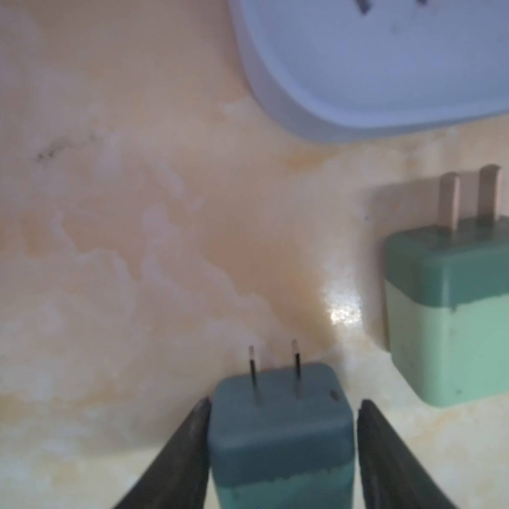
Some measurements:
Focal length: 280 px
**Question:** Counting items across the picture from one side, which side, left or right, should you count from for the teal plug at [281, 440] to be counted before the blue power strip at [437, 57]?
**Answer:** Left.

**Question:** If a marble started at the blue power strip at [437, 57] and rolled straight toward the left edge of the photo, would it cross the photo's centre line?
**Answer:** Yes.

